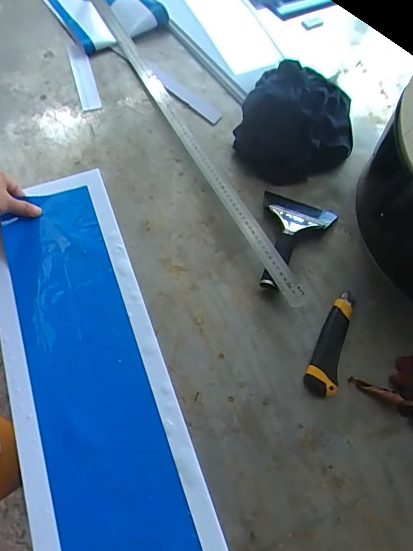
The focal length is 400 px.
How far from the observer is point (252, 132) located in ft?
2.292

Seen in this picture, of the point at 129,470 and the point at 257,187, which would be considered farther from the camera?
the point at 257,187

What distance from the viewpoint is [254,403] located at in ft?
1.699

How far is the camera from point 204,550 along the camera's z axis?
1.447 ft

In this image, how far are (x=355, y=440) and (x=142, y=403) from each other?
10.72 inches

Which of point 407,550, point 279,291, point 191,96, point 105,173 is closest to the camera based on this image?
point 407,550

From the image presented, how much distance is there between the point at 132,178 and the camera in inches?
27.02

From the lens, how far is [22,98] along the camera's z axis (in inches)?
29.55

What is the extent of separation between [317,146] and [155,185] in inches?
11.17

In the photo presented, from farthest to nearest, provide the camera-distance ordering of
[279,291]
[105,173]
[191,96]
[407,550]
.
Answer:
[191,96] → [105,173] → [279,291] → [407,550]

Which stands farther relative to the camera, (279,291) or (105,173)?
(105,173)

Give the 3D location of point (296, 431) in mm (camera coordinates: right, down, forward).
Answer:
(114, 197, 504)

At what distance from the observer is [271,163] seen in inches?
27.14

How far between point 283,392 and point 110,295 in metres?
0.275

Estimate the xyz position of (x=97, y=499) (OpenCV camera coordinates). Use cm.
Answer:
(-12.9, 26.6, 47.4)

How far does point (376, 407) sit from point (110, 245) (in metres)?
0.439

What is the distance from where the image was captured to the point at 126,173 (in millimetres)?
687

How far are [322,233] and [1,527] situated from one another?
114.2cm

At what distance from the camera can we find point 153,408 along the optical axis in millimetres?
503

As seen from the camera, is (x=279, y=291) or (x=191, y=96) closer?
(x=279, y=291)

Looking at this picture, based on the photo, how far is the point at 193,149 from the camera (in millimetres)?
697

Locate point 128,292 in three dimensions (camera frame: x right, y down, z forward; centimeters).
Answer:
(-11.4, 2.5, 58.3)

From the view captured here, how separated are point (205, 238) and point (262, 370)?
0.741ft
